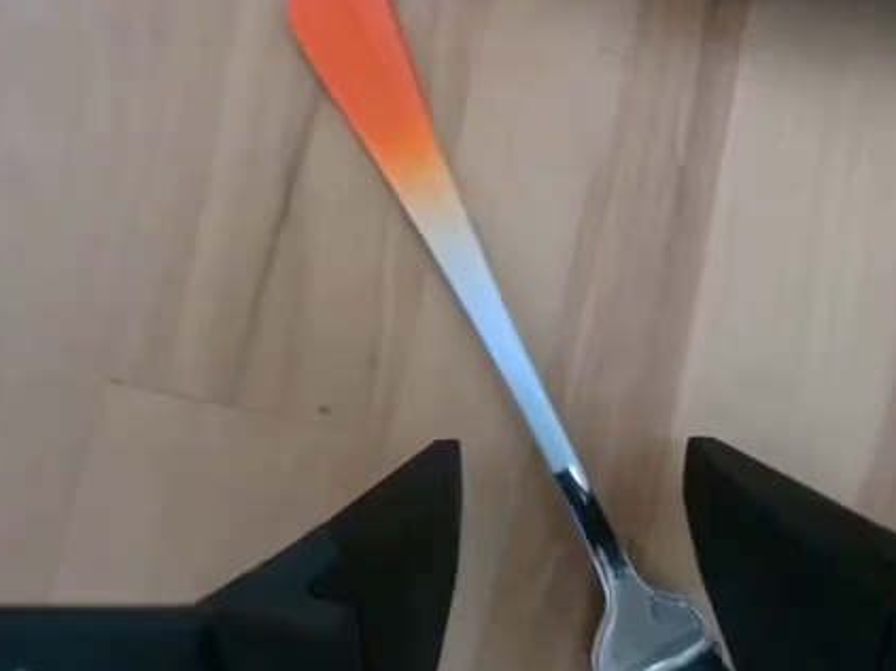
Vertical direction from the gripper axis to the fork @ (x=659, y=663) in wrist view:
down
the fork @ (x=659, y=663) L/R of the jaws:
right
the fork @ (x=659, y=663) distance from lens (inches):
4.3
